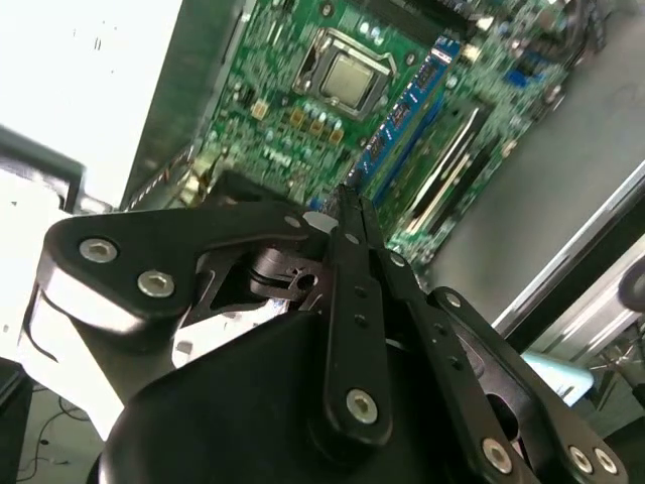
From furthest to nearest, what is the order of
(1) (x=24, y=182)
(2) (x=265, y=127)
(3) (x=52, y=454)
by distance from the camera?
1. (3) (x=52, y=454)
2. (2) (x=265, y=127)
3. (1) (x=24, y=182)

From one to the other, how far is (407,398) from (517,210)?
0.28 m

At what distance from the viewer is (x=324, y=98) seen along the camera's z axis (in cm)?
32.6

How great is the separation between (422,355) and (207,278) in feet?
0.18

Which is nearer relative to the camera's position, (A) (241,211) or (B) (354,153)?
(A) (241,211)

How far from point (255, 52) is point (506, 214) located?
0.789 feet

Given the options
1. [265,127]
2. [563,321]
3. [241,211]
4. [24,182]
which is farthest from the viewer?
[563,321]

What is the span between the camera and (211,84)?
31.9 cm

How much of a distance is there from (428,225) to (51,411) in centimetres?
186.5

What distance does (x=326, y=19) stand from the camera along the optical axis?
302 mm

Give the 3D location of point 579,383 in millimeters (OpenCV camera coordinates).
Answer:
(310, 174, 473)

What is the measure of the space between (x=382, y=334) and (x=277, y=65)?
0.29m

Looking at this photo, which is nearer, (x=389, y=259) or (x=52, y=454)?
(x=389, y=259)

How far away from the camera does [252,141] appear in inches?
13.75

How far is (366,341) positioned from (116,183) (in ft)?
0.62

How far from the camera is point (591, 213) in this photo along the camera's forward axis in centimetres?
22.1

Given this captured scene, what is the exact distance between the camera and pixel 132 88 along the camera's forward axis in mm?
193

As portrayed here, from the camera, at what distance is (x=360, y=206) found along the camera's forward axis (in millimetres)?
161

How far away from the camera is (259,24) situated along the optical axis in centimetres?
30.5

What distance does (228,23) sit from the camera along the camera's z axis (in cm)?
28.1

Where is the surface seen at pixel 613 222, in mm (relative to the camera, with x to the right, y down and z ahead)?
(157, -9, 212)

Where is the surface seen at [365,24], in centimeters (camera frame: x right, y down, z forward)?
(3.4, -16.3, 30.2)
